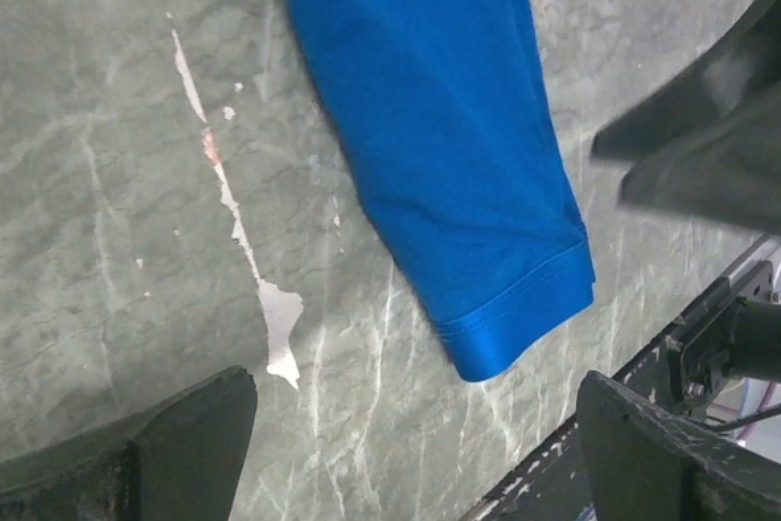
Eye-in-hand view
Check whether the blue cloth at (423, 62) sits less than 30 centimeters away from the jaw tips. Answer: Yes.
